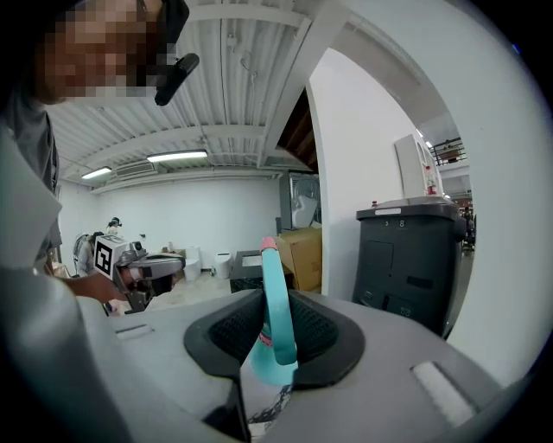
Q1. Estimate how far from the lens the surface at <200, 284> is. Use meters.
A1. 2.421 meters.

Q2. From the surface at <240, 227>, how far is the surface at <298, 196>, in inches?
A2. 82.2 inches.

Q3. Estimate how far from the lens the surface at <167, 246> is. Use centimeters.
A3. 284.6 centimeters.

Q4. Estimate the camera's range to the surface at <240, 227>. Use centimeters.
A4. 335.9 centimeters.

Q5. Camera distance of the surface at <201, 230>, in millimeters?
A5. 3101 millimeters.

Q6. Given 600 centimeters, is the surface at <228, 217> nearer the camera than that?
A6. Yes.

